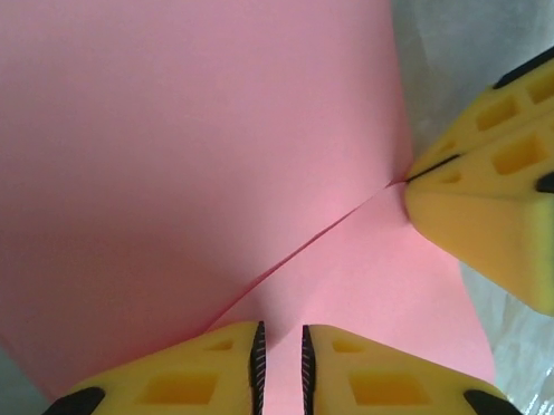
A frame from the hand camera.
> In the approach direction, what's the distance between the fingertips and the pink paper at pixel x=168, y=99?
approx. 0.006 m
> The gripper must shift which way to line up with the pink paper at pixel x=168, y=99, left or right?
left
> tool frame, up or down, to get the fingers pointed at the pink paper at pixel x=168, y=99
up
